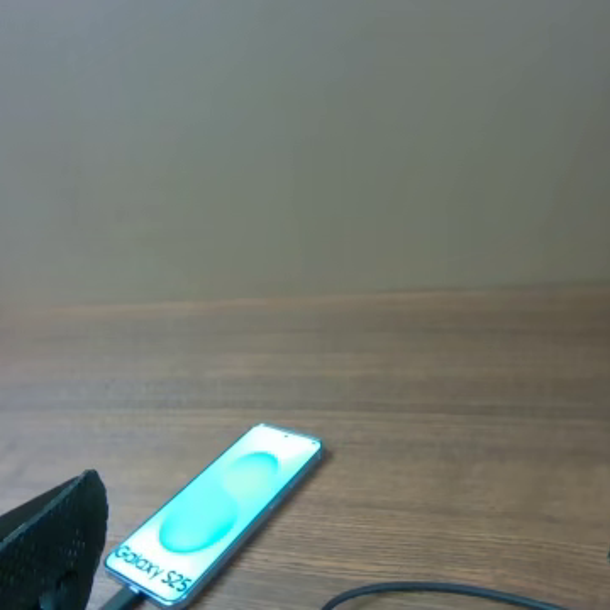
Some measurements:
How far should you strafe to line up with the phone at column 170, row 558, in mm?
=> Left by 118 mm
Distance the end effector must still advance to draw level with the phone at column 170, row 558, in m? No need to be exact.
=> Approx. 0.15 m
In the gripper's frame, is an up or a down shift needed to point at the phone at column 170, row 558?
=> Down
